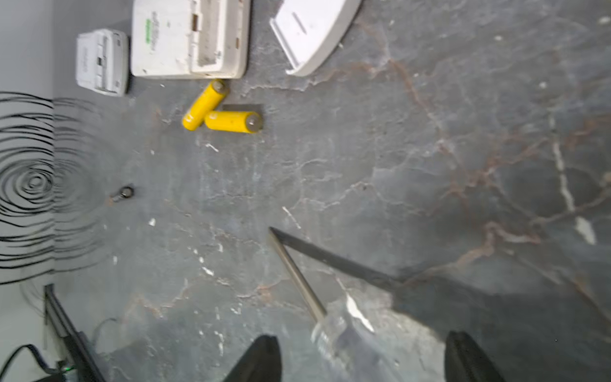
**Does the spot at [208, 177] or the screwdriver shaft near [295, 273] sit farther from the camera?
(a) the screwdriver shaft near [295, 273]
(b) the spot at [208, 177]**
(b) the spot at [208, 177]

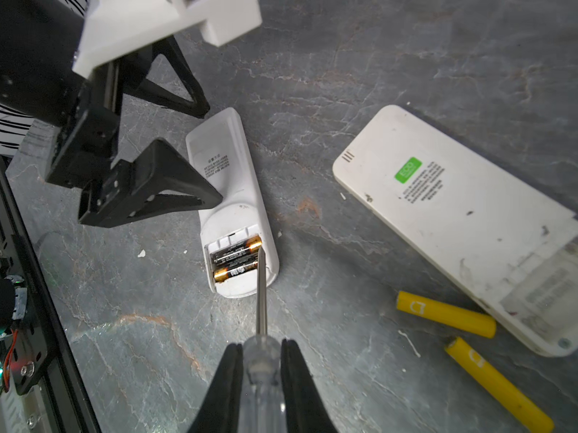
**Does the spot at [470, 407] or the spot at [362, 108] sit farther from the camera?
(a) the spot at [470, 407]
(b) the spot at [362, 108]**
(b) the spot at [362, 108]

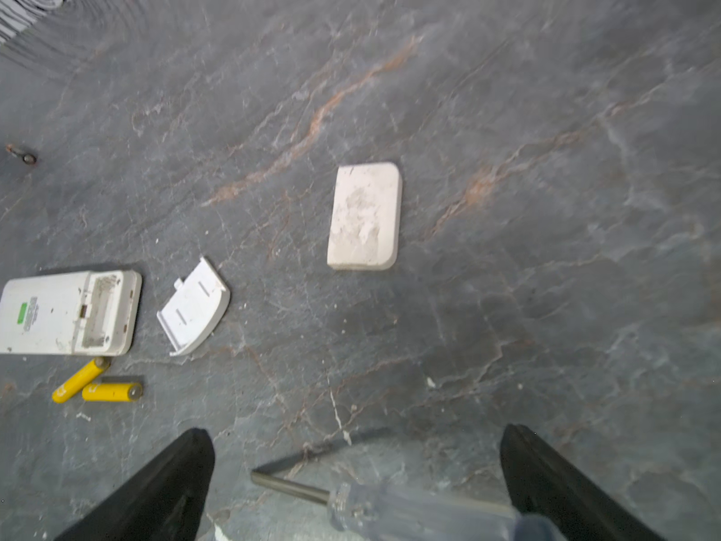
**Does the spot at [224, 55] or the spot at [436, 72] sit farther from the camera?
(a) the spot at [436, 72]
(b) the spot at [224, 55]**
(b) the spot at [224, 55]

